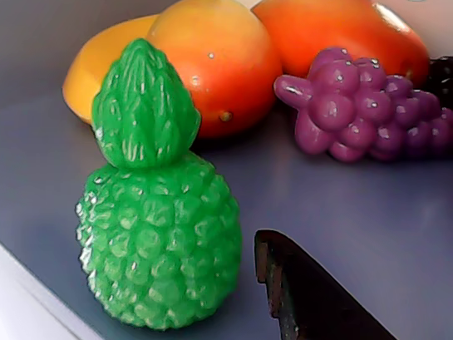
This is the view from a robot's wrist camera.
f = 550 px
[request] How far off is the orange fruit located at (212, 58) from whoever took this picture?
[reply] 0.217 metres.
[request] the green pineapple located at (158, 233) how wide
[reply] 0.036 metres.
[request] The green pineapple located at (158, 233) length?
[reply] 0.063 metres.
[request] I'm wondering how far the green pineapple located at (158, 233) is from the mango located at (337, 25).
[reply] 0.175 metres.
